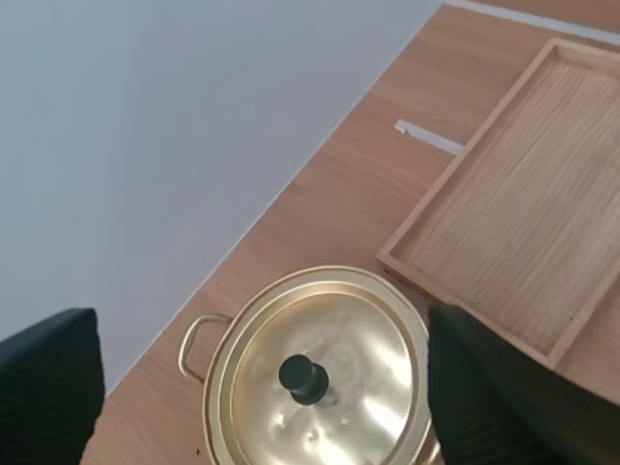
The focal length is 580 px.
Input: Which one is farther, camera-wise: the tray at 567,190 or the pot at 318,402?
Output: tray
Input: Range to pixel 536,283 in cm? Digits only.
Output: 39.9
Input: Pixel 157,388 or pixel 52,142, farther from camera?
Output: pixel 157,388
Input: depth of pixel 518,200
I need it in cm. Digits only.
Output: 42.9
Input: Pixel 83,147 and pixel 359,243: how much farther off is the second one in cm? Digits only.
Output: 8.2
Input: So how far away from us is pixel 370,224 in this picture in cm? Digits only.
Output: 47.9
